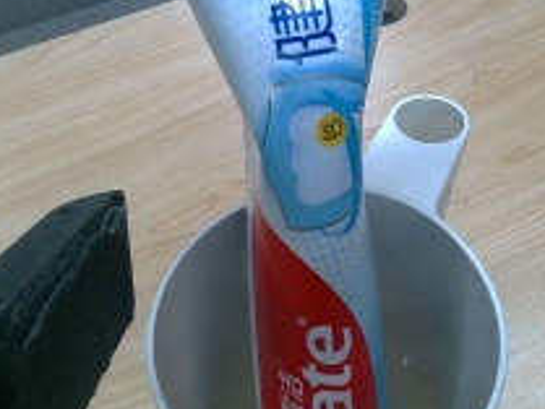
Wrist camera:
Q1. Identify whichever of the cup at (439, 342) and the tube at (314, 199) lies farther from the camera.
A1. The cup.

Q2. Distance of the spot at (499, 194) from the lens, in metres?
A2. Approx. 0.266 m.

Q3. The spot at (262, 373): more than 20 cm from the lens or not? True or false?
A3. False.

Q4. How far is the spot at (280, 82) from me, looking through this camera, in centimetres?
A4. Approx. 8.7 cm.

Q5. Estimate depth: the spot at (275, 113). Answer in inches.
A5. Approx. 3.5 in.

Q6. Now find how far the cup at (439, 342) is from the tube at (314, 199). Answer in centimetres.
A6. Approx. 7.4 cm.

